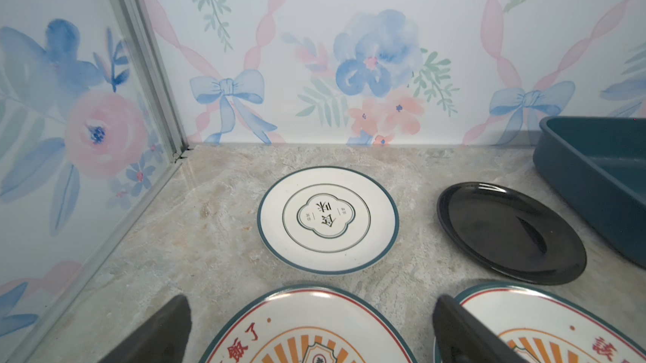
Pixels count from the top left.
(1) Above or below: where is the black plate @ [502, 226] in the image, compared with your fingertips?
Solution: above
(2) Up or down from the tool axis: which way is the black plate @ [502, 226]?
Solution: down
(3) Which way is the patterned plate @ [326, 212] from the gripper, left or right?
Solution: right
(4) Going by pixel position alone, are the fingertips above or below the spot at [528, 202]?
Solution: below
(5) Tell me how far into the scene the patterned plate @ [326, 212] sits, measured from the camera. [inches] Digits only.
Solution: 13.4
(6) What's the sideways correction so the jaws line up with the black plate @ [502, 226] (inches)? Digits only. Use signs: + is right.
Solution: 9.3
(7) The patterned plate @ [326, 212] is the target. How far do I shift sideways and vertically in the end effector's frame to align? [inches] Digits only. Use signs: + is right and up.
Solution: [0.6, -4.9]
